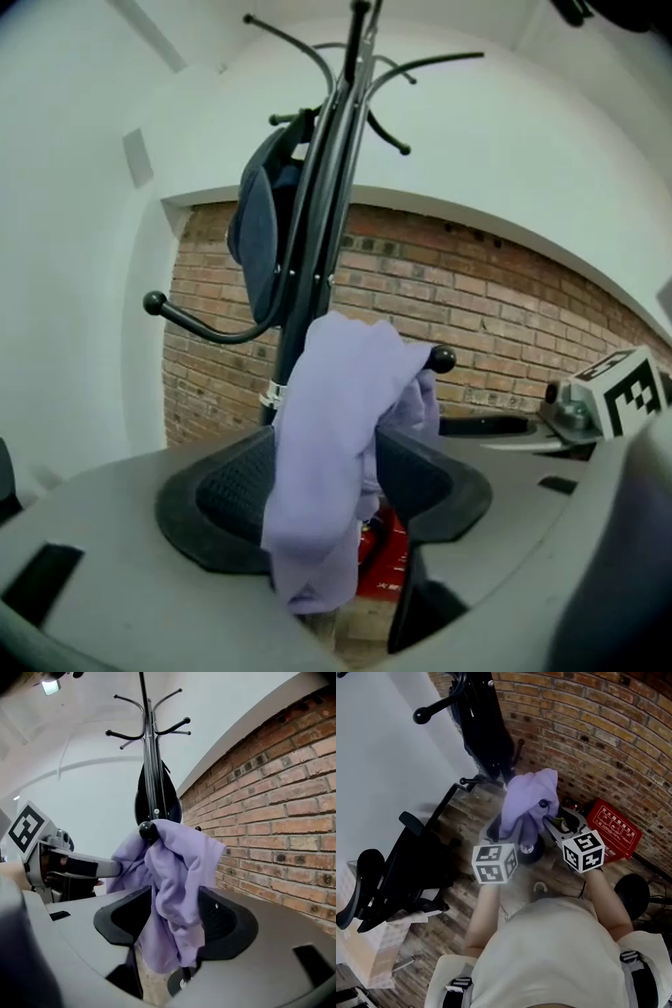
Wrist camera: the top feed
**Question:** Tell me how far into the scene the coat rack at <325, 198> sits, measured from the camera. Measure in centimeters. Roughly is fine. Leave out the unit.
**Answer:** 17

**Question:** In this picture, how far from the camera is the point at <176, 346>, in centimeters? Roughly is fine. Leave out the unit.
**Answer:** 69

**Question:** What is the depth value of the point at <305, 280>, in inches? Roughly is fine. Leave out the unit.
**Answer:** 7

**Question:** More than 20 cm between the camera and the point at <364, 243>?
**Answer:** yes

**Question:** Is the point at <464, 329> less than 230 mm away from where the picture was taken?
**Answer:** no

